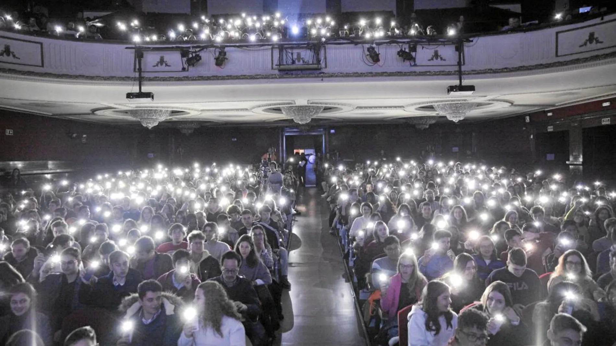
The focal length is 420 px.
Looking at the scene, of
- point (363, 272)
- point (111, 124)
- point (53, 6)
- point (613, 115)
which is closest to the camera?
point (363, 272)

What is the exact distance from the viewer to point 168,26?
58.7ft

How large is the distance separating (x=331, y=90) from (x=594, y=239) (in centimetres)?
662

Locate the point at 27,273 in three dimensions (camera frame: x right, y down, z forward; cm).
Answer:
(-329, 118, 493)

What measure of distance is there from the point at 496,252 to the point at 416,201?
3.71 m

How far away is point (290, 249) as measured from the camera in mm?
9266

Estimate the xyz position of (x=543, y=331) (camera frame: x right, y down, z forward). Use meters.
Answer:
(1.94, 1.31, 3.48)

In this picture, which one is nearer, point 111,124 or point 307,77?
point 307,77

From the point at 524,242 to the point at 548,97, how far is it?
8727mm

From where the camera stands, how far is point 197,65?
32.8ft

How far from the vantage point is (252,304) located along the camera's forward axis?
13.5ft

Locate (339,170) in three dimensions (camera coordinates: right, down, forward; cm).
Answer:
(125, -10, 1689)

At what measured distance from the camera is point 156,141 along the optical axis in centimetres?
2208

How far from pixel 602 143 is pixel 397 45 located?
8.35 m

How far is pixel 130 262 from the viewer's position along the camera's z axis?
16.0ft

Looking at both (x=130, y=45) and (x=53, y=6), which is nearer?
(x=130, y=45)

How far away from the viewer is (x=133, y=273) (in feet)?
14.0

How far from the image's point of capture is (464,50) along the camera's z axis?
32.1ft

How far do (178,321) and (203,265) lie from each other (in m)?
1.43

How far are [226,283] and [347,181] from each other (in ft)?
31.6

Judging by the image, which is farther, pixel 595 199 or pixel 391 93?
pixel 391 93

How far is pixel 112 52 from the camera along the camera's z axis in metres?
9.88

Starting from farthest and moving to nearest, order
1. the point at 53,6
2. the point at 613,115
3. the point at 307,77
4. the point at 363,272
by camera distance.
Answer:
the point at 53,6, the point at 613,115, the point at 307,77, the point at 363,272
